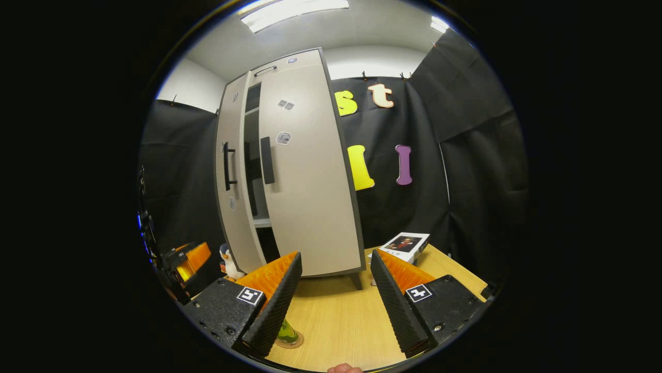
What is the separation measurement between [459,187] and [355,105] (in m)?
0.842

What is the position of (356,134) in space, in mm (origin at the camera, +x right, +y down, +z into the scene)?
(141, -410, 802)

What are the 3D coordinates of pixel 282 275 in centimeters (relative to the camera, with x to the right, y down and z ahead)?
(-3.8, 6.7, 10.2)

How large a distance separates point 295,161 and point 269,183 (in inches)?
3.60

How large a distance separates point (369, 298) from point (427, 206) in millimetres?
740

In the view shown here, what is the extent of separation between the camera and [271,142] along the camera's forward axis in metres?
0.379

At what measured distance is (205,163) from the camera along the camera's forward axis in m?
0.620

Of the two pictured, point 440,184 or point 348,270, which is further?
point 440,184

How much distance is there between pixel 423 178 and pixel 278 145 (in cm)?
82.0

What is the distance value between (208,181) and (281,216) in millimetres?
637

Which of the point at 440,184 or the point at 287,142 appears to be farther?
the point at 440,184

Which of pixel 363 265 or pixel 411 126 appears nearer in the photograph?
pixel 363 265

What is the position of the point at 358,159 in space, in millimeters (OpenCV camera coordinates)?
(146, -242, 824)

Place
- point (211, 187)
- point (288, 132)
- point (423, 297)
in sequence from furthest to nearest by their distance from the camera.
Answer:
point (211, 187)
point (288, 132)
point (423, 297)

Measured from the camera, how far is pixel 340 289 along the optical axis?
42.2 centimetres

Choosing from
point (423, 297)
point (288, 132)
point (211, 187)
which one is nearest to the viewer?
point (423, 297)

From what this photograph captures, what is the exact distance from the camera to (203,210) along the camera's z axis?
631 mm

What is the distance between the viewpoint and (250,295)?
6.3 centimetres

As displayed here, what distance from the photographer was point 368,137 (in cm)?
80.1

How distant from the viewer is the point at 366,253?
0.720 metres

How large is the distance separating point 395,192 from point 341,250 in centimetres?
59.7

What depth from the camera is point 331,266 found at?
394mm

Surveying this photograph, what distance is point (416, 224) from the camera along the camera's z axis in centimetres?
85.6
